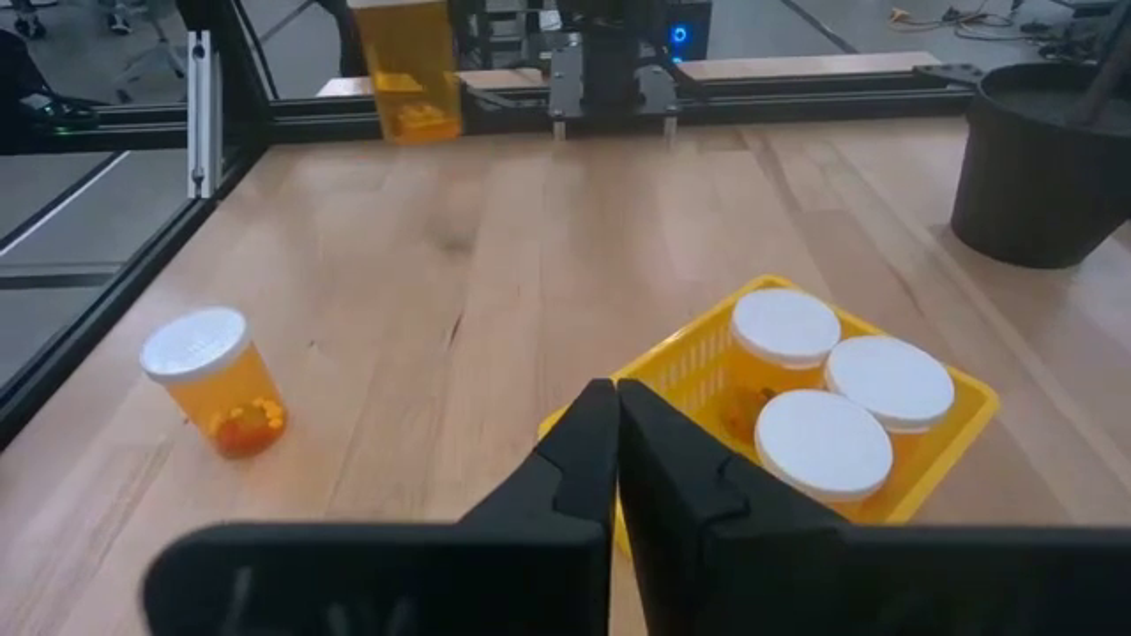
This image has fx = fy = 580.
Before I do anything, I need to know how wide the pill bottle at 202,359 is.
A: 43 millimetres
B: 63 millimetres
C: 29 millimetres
A
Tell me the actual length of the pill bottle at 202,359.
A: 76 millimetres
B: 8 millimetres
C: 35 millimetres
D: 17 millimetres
A
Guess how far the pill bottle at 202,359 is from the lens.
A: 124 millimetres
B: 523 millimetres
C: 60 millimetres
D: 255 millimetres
D
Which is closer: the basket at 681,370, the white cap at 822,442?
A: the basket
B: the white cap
B
